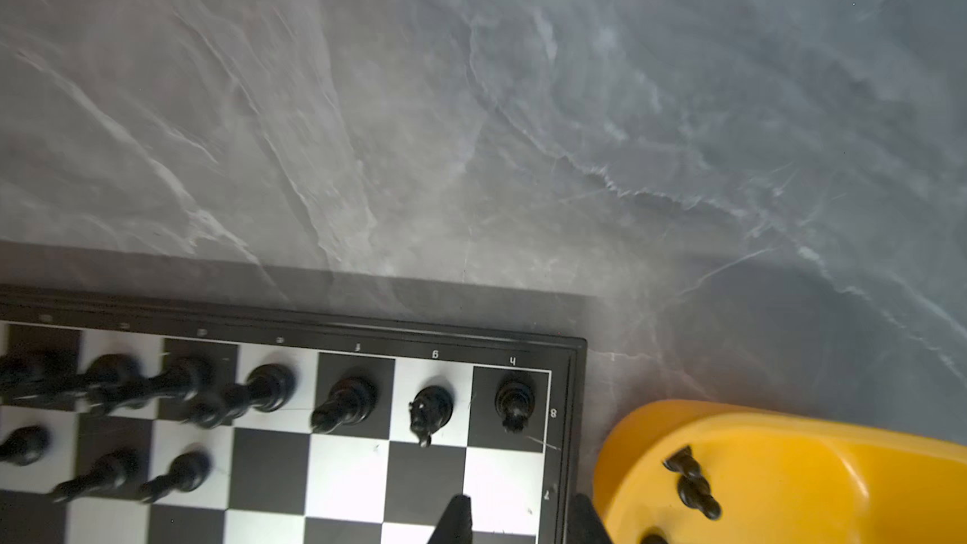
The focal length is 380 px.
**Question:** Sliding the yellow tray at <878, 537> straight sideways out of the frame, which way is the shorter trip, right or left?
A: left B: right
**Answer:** B

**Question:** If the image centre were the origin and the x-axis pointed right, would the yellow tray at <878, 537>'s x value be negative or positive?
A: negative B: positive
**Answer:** B

